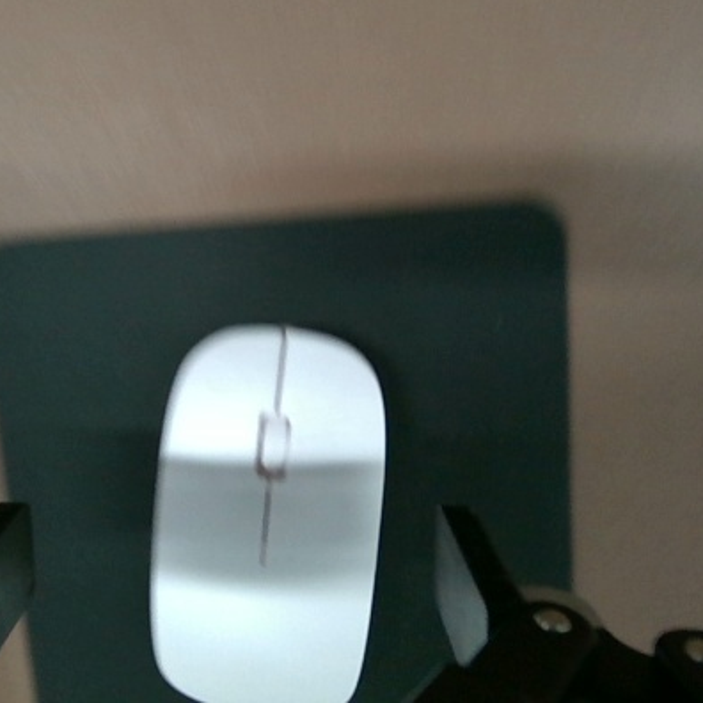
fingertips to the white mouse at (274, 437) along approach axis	1 cm.
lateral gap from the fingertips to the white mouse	1 cm right.
